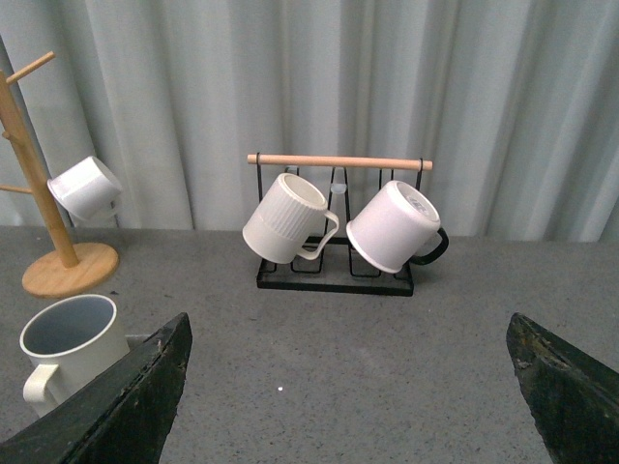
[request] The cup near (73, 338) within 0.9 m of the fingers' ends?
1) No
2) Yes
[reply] 2) Yes
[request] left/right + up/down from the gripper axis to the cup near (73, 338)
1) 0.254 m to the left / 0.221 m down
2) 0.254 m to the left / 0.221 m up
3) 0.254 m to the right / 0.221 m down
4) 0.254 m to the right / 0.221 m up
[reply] 1) 0.254 m to the left / 0.221 m down
